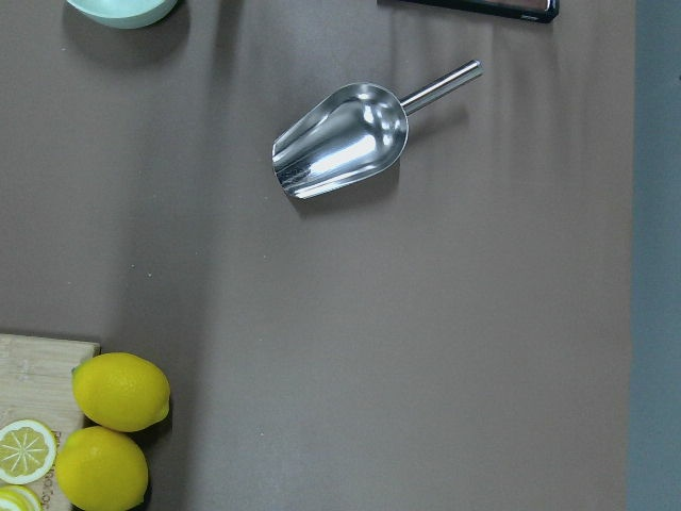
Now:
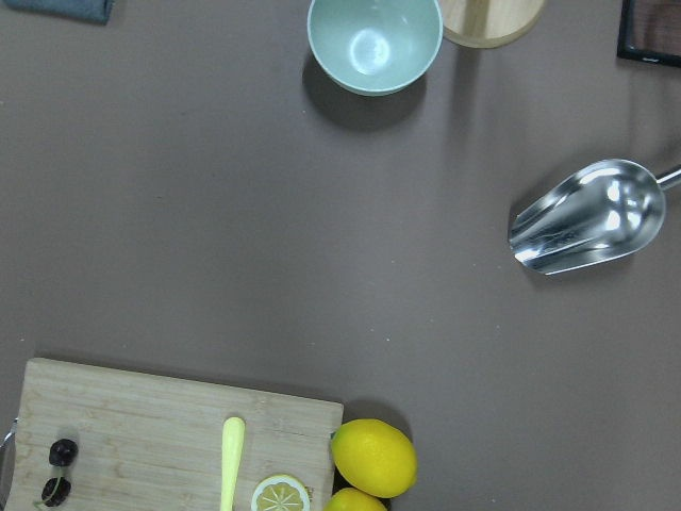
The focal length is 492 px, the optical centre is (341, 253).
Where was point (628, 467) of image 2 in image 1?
[402, 391]
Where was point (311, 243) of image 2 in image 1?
[68, 179]
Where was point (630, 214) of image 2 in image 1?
[384, 137]
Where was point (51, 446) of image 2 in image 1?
out of view
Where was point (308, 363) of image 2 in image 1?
[63, 303]
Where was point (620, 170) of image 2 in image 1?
[371, 95]
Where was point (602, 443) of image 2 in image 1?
[375, 368]
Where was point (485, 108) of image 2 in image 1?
[250, 43]
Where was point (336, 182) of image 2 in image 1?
[96, 117]
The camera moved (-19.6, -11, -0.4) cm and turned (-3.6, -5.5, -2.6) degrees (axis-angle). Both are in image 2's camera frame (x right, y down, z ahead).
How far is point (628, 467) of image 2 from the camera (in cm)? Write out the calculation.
Same point in image 1: (402, 391)
Lens distortion: small
Without the rotation = (402, 391) rotated by (3.6, 5.5, 2.6) degrees = (444, 364)
Shift in x = 444 − 628 = -184 px
Pixels from centre = 444 − 341 = 103 px
Depth = (focal length × move right − pixels from centre × move ahead) / shift = (492 × (-19.6) − 103 × (-0.4)) / (-184) = (-9643.2 − (-41.2)) / (-184) = -9602 / (-184) = 52.2 cm
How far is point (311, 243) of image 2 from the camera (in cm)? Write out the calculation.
Same point in image 1: (68, 179)
Lens distortion: small
Without the rotation = (68, 179) rotated by (3.6, 5.5, 2.6) degrees = (128, 140)
Shift in x = 128 − 311 = -183 px
Pixels from centre = 128 − 341 = -213 px
Depth = (focal length × move right − pixels from centre × move ahead) / shift = (492 × (-19.6) − (-213) × (-0.4)) / (-183) = (-9643.2 − 85.2) / (-183) = -9728.4 / (-183) = 53.2 cm
